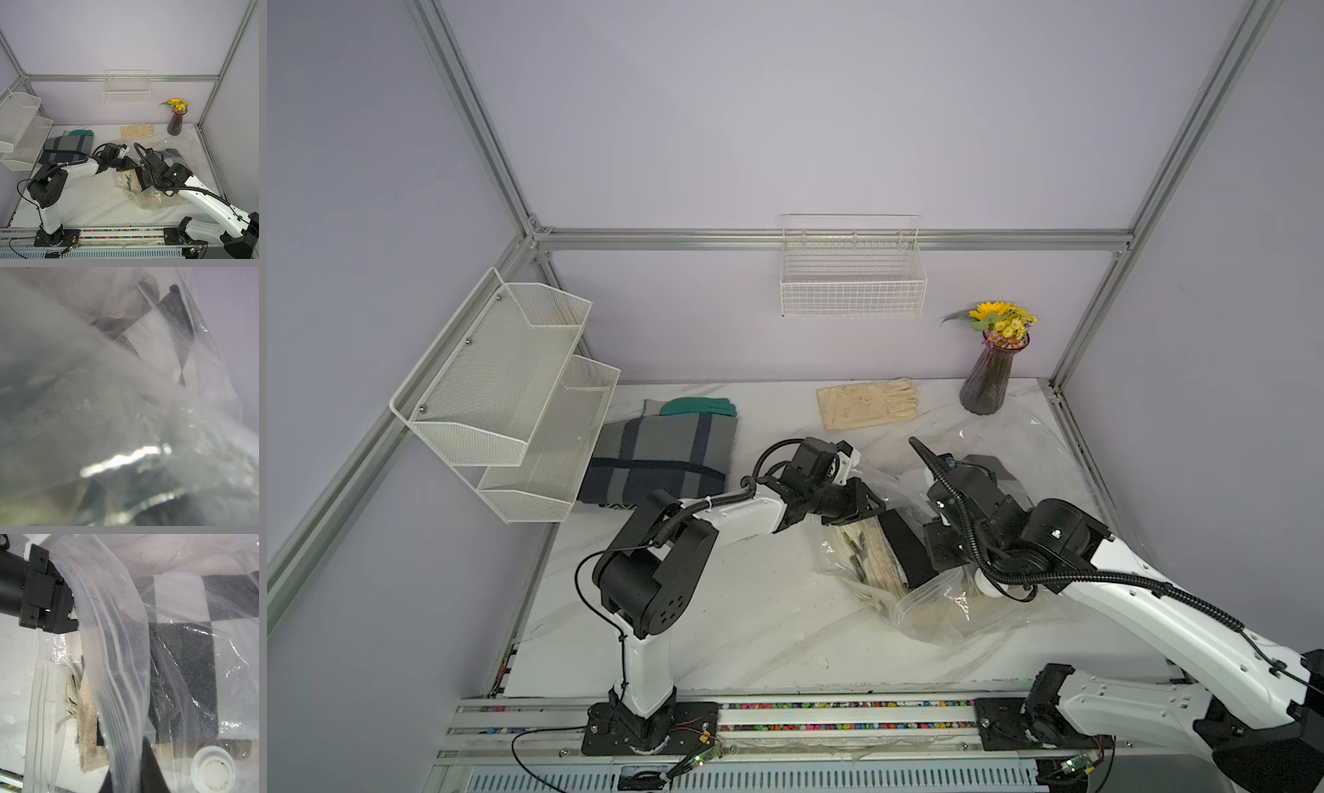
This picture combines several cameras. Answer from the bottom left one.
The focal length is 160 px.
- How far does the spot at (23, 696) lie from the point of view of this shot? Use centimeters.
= 30.6
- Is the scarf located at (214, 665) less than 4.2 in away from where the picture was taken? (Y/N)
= N.
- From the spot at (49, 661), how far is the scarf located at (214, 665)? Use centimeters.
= 28.9
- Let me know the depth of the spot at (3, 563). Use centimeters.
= 14.1
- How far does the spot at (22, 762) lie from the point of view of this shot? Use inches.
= 11.6
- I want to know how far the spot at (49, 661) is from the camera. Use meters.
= 0.312
